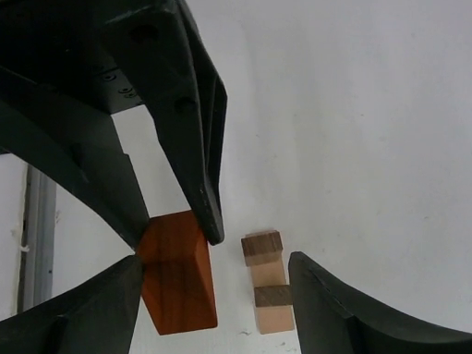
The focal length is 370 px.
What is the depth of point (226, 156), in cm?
37.4
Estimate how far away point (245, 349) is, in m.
0.32
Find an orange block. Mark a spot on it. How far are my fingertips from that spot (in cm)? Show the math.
Where the fingertips would meet: pixel (215, 262), depth ≈ 14.9 cm
Orange block: pixel (177, 290), depth ≈ 16.0 cm
Ahead = object depth - fingertip depth = 16.0 - 14.9 = 1.1 cm
Right of the fingertips ≈ -1.7 cm
Down from the fingertips ≈ 1.4 cm
Straight-line distance = √(ahead² + right² + down²) = √(1.1² + (-1.7)² + 1.4²) = 2.5 cm
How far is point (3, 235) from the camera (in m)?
0.37
